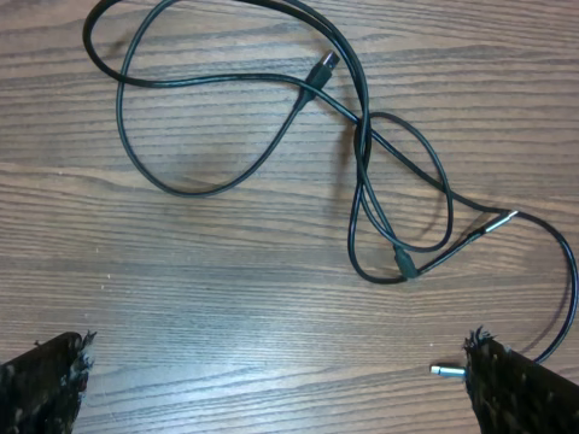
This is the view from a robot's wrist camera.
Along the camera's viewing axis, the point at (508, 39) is 31.9 centimeters out.
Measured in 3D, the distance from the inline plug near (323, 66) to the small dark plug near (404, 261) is 17.0 centimeters.
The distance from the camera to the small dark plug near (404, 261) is 33.0 centimeters.
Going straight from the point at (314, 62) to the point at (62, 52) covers 18.5 centimeters.
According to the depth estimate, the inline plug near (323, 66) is 29.9 centimeters from the camera.
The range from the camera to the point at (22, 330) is 31.1 centimeters.
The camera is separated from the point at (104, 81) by 28.6 centimeters.
